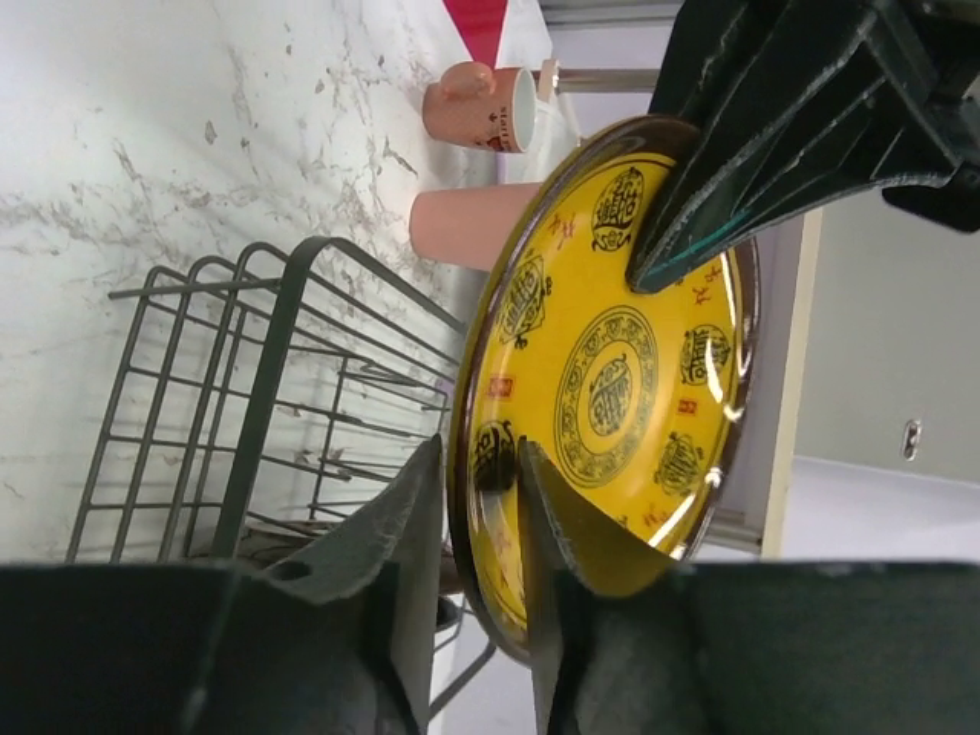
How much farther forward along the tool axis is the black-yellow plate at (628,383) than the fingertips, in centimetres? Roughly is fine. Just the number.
4
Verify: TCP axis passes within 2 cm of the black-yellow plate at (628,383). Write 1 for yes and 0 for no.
0
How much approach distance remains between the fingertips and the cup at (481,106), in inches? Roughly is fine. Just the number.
16
